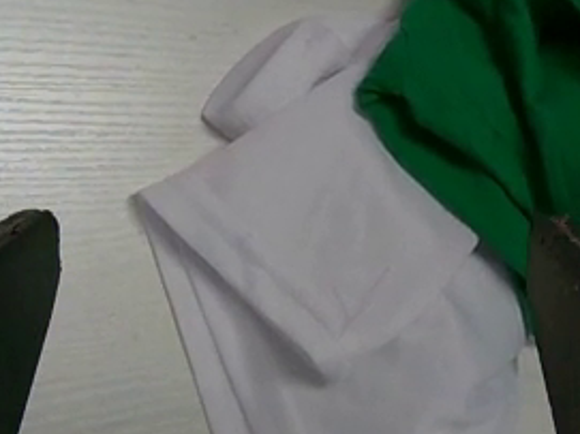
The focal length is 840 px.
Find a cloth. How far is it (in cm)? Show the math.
Pixel: (349, 323)
Endpoints: (188, 360), (495, 265)
Size in the image = √((495 − 188)² + (360 − 265)²) = 321 px
True size ≈ 12.1 cm
Distance = focal length × true size ÷ size in the image = 840 × 12.1 ÷ 321 = 31.7 cm
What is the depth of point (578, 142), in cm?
32.9
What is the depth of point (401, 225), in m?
0.316
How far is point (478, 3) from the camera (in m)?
0.349
